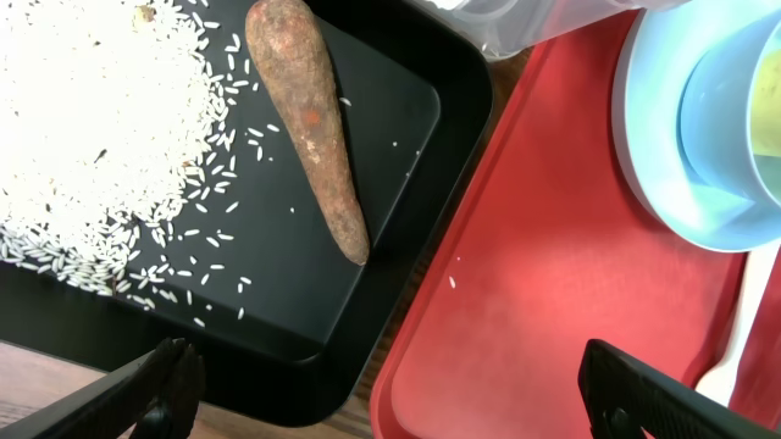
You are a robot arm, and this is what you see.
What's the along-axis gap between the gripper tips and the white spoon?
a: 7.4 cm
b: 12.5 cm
b
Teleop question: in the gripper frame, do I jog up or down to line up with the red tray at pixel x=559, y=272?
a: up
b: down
b
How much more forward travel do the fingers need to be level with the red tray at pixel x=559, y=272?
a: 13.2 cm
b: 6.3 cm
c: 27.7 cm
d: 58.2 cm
a
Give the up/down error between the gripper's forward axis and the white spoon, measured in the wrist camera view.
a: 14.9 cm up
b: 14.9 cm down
b
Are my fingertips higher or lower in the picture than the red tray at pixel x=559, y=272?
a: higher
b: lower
b
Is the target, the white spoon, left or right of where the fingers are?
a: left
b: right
b
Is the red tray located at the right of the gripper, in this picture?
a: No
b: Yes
b
